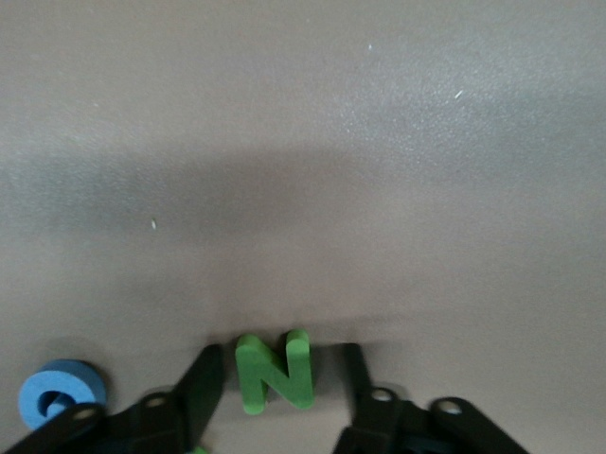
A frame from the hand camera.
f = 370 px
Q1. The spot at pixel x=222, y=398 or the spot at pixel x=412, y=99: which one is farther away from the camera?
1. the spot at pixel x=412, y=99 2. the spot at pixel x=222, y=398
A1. 2.

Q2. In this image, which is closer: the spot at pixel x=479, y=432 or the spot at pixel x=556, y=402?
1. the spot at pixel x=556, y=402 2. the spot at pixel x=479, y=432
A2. 2.

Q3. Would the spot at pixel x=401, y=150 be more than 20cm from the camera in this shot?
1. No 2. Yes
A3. 1.

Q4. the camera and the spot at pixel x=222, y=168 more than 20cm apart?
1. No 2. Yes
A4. 1.

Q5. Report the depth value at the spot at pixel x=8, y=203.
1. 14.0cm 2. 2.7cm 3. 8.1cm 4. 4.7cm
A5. 1.

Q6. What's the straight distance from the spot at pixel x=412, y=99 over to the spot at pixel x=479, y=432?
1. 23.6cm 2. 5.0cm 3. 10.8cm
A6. 3.

